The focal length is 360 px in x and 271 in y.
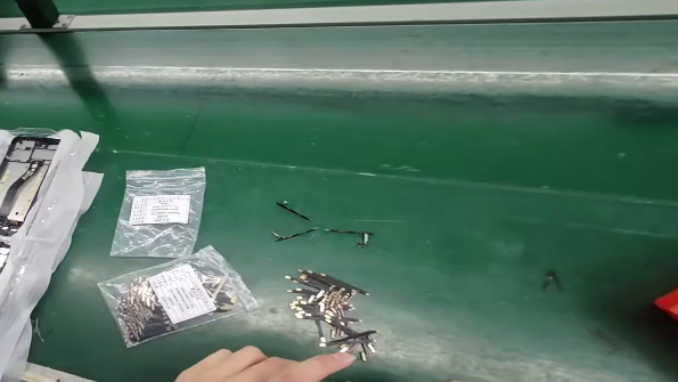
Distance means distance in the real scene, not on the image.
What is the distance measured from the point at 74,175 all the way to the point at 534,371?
519 mm

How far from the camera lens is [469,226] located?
461mm

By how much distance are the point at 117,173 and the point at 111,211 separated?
0.072m

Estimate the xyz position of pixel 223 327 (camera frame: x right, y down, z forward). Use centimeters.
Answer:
(-9.7, 17.8, 33.2)

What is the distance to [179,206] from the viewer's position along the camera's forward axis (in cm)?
39.3

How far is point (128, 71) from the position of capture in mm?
536

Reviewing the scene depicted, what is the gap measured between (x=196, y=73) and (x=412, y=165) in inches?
13.04

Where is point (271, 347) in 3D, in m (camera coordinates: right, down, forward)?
(-0.049, 0.202, 0.339)

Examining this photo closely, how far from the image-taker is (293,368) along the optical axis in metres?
0.214

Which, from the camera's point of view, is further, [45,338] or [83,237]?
[83,237]

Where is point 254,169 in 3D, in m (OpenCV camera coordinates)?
(-0.091, -0.038, 0.451)

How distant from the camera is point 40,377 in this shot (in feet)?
0.827

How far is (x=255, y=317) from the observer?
34.7 centimetres

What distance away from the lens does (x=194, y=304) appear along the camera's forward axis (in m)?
0.327

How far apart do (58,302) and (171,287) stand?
14.4 centimetres

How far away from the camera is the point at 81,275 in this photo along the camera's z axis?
325mm

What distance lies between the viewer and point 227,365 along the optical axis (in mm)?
231

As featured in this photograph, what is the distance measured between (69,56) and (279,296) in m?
0.647

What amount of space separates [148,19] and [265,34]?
0.639 feet
